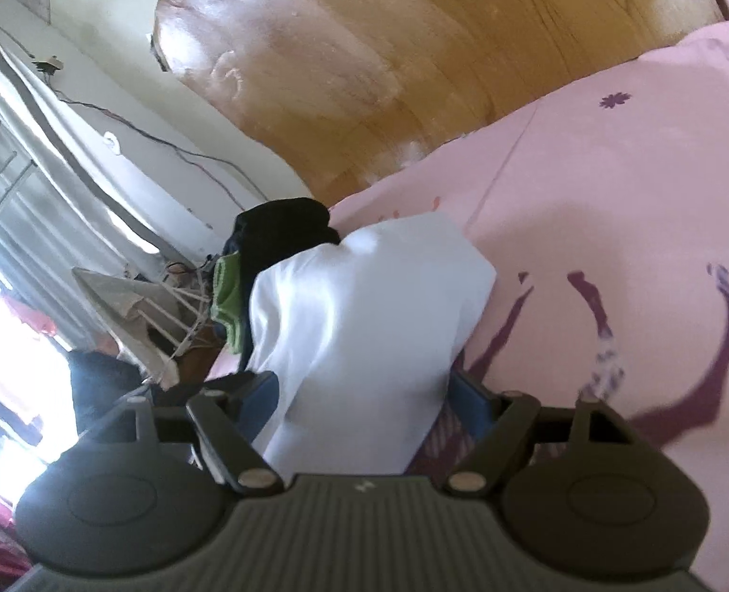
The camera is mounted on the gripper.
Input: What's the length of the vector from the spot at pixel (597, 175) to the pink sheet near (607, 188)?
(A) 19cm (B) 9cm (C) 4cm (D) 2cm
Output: (D)
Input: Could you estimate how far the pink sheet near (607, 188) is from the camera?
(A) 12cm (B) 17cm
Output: (B)
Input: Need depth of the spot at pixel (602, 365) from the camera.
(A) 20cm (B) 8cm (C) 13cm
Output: (C)
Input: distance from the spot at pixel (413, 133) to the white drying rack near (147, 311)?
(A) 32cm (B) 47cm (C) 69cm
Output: (C)
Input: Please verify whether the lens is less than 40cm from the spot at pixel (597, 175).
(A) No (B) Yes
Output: (B)
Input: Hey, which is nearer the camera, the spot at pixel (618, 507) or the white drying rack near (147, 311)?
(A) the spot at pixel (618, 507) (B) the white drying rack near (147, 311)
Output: (A)
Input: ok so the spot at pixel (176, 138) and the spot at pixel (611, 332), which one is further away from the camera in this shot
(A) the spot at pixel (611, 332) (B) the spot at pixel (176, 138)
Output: (B)
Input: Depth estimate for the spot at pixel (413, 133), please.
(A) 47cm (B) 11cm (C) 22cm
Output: (A)
